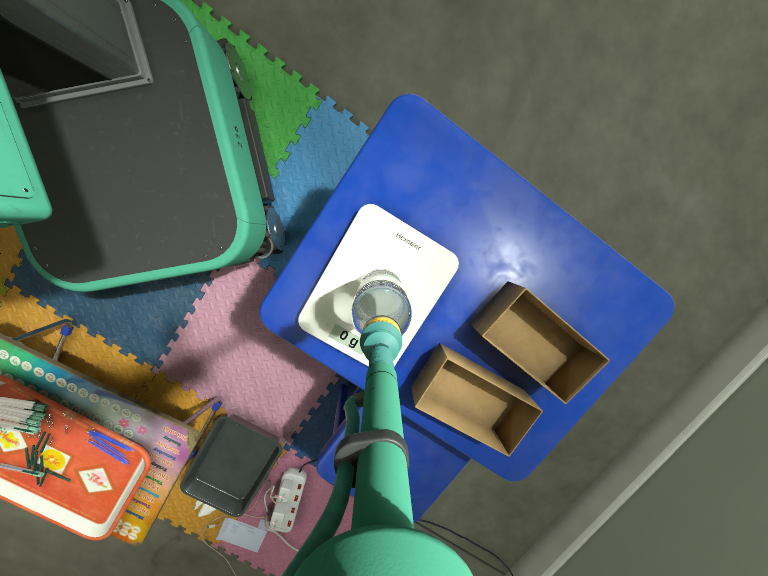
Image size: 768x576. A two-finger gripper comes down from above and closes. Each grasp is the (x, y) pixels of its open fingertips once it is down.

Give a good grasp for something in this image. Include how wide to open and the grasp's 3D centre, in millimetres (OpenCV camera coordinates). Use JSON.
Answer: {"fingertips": [[489, 393], [505, 366]], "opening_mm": 51, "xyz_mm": [178, 144, 464]}

